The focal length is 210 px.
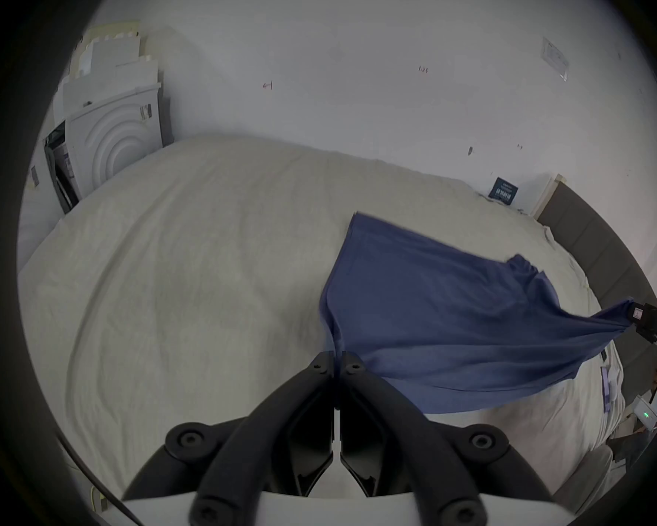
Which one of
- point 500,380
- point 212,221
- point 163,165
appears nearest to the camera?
point 500,380

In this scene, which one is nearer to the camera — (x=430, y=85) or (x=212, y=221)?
(x=212, y=221)

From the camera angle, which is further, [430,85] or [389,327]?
[430,85]

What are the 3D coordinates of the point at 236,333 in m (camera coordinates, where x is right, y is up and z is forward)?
(-0.113, -0.085, 0.234)

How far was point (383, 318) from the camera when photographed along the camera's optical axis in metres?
0.276

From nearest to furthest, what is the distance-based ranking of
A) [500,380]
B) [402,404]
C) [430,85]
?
[402,404] → [500,380] → [430,85]

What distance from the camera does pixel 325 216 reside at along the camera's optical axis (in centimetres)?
42.2

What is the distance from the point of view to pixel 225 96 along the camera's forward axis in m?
0.727

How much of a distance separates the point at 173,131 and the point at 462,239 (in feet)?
4.858

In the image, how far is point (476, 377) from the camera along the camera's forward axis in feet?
0.719

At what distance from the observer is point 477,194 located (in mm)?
791

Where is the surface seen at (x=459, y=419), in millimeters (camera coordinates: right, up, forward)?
(165, -202, 184)

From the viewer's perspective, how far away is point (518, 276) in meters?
0.375

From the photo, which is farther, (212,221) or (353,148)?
(353,148)

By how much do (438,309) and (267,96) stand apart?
40.68 inches

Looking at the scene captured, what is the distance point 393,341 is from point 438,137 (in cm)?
93.0

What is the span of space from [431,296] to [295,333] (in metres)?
0.221

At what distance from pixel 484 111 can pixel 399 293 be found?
0.983 meters

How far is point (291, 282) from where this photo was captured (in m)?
0.298

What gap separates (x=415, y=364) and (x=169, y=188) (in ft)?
2.131

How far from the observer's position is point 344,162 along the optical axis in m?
0.704

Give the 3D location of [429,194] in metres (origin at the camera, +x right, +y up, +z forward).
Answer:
(0.336, 0.228, 0.626)

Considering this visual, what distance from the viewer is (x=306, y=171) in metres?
0.580
